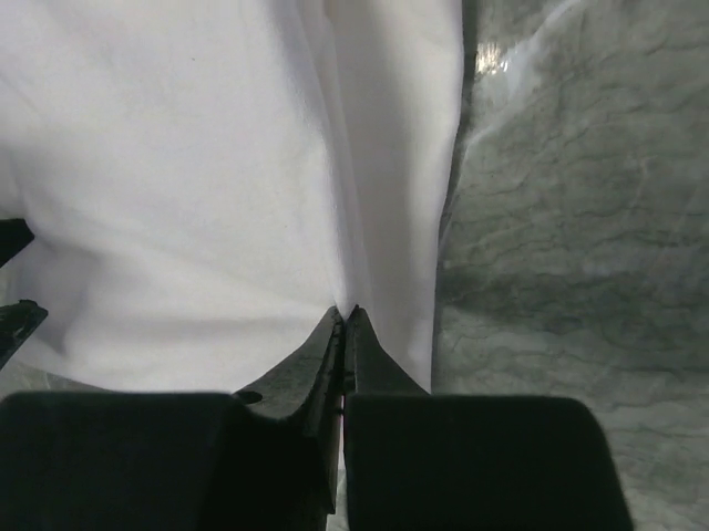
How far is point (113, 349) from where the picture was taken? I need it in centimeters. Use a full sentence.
Along the camera's viewing axis, point (113, 349) is 25.9 cm out.
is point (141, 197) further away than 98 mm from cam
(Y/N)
Y
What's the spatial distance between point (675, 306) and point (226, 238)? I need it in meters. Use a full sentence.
A string stretched from point (675, 306) to point (226, 238) would measure 0.162 m.
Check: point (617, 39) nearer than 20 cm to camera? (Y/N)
Y
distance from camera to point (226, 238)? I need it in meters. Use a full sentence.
The distance between the lens and point (226, 238) is 0.187 m.
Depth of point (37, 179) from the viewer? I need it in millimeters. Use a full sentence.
Measured from the camera, point (37, 179) is 244 mm away.
